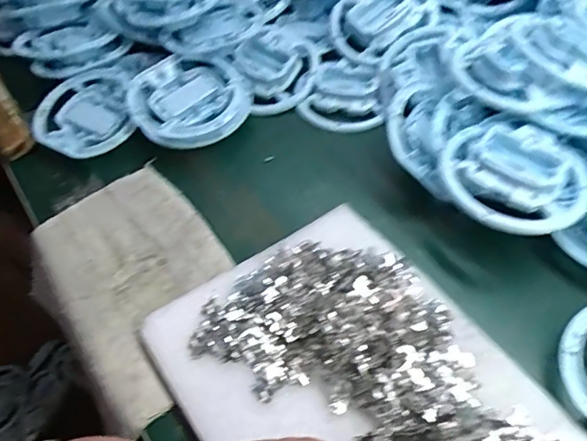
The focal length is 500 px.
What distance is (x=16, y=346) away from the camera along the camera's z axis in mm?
955

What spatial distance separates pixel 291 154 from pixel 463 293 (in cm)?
19.8

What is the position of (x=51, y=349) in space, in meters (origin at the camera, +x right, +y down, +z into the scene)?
(-0.469, 0.251, 0.972)

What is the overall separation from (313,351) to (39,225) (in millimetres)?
272

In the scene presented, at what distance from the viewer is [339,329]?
331 millimetres

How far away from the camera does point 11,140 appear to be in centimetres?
49.5

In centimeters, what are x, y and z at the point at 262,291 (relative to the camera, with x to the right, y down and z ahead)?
(-2.2, 5.0, 35.1)

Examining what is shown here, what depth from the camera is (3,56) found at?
62.4 cm

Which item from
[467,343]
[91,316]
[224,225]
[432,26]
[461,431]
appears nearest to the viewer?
[461,431]

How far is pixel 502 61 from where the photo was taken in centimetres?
38.7

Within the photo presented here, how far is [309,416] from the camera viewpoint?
316 mm

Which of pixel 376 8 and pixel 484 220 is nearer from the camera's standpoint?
pixel 484 220

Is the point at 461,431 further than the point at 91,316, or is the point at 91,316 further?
the point at 91,316

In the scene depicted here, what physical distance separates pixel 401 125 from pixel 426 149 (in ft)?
0.09

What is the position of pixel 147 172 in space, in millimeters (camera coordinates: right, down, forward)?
(-134, -44, 460)

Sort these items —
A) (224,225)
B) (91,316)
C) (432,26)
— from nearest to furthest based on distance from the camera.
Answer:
(91,316) → (224,225) → (432,26)

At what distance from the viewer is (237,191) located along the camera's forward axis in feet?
1.44

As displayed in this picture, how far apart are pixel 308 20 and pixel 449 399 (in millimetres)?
445

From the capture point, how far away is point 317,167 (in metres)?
0.46

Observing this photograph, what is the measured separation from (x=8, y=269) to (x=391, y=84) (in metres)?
0.68

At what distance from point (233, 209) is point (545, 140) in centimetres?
24.8

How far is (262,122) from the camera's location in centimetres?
49.4

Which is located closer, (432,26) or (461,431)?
(461,431)
